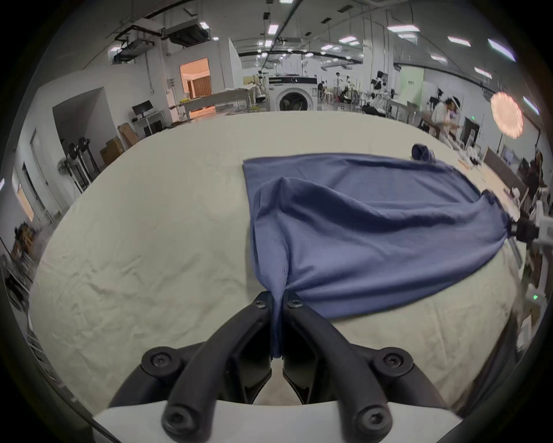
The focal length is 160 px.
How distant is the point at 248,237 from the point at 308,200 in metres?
0.080

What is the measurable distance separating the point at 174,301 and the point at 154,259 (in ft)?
0.223

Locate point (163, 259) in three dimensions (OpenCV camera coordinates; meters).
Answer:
(-0.138, 0.045, 0.165)

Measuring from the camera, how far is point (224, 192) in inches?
9.68

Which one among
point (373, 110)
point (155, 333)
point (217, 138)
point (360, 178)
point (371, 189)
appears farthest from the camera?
point (373, 110)

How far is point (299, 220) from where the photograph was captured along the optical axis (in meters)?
0.168

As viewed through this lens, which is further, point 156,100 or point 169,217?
point 156,100

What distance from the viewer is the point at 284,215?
0.168 m

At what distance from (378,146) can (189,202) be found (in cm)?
49.1

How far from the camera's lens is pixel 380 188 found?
0.689 ft

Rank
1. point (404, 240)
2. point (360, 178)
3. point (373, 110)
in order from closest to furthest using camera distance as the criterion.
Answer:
point (404, 240)
point (360, 178)
point (373, 110)

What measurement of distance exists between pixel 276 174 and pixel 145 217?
9.34 inches

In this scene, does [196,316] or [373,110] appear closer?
[196,316]

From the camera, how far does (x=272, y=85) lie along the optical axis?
56.53 inches

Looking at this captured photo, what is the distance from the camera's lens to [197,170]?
303mm

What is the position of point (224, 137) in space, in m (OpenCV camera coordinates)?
(-0.164, -0.263, 0.449)

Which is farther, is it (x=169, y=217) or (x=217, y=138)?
(x=217, y=138)

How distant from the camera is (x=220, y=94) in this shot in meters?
1.333

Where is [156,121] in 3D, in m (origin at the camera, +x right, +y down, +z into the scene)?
(-4.065, -3.384, 3.827)

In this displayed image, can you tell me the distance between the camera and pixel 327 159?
0.949 feet

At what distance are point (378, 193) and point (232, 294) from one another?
223 mm

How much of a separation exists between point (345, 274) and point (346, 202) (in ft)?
0.253

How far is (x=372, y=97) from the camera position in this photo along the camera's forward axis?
10.971ft
